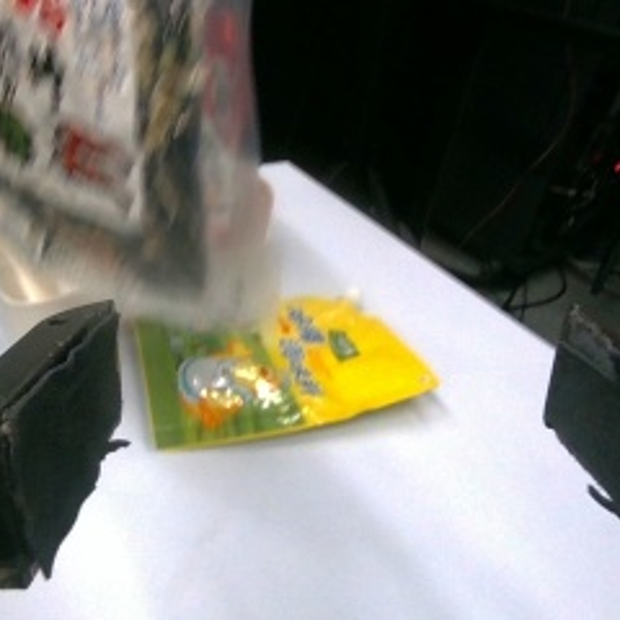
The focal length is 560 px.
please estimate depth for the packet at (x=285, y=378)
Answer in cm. 40
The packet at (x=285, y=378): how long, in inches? 8
